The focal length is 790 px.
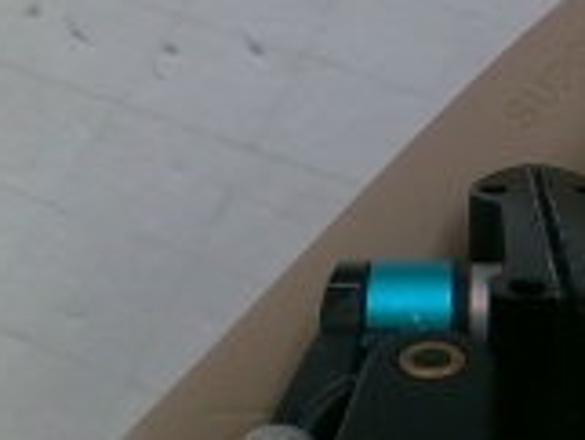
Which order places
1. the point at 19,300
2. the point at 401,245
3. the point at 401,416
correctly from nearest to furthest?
the point at 401,416, the point at 401,245, the point at 19,300

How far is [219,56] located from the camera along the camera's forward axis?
13.9cm

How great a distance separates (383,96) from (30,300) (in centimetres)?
6.1

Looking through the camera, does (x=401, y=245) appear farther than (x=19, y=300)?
No

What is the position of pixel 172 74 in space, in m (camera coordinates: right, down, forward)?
(-0.019, -0.024, 0.138)

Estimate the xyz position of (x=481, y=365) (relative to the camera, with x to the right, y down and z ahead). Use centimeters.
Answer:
(1.6, 1.2, 6.6)

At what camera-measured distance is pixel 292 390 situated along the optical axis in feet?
0.24

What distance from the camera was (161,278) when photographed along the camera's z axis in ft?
0.40

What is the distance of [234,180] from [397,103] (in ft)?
0.10

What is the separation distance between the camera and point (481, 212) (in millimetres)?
89

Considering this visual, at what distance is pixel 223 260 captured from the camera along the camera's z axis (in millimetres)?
122

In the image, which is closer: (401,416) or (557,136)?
(401,416)

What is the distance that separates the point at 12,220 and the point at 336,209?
4.8 cm

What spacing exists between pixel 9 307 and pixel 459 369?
0.08 metres

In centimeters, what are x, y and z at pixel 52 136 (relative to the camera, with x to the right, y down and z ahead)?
(-3.7, -1.3, 13.5)

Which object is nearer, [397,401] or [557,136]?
[397,401]

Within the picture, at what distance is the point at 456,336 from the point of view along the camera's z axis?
0.07 meters

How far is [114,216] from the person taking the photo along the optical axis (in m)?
0.13

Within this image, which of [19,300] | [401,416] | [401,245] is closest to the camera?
[401,416]

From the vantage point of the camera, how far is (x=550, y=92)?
10.0 cm

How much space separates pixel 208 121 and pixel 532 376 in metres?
0.08

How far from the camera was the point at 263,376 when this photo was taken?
3.53 inches
